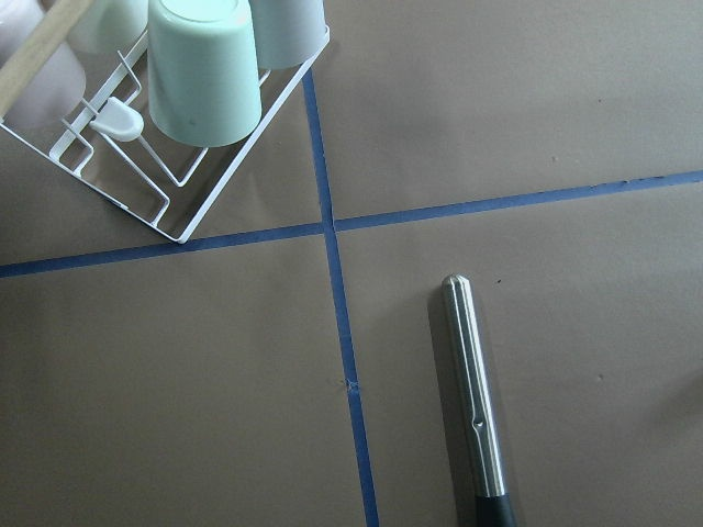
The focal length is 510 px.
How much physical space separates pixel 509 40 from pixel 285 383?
0.36 metres

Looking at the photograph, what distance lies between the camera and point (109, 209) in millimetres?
427

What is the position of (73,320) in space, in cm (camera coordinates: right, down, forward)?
(-22.6, 4.3, 41.3)

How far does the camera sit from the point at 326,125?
1.465ft

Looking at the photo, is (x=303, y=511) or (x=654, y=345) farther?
(x=654, y=345)

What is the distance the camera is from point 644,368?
0.43 meters

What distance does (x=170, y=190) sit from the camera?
0.43 meters

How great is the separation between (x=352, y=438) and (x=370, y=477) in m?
0.03

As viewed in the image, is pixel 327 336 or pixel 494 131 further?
pixel 494 131

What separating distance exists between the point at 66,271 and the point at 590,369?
441 mm

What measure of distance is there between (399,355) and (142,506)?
0.23m

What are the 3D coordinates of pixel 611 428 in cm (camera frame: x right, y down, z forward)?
(21.4, 13.4, 42.2)

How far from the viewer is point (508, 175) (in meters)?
0.45

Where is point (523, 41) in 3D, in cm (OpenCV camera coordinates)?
(15.7, -20.6, 46.6)

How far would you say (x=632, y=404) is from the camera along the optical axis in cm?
42.5

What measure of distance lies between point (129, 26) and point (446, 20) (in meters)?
0.27

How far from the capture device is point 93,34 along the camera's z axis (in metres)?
0.35

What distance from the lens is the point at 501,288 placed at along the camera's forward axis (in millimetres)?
434

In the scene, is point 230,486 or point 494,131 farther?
point 494,131

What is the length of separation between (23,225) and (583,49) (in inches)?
20.23

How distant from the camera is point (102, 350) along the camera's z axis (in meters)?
0.41
